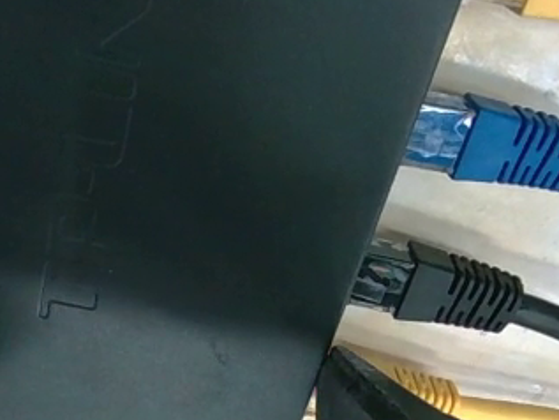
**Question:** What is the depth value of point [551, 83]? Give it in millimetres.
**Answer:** 151 mm

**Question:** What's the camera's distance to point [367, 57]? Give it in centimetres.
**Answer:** 12 cm

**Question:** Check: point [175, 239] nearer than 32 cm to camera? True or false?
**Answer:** true

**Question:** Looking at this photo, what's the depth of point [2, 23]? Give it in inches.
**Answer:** 4 in

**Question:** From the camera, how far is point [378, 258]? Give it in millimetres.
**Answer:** 146 mm

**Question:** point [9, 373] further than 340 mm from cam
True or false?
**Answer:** false

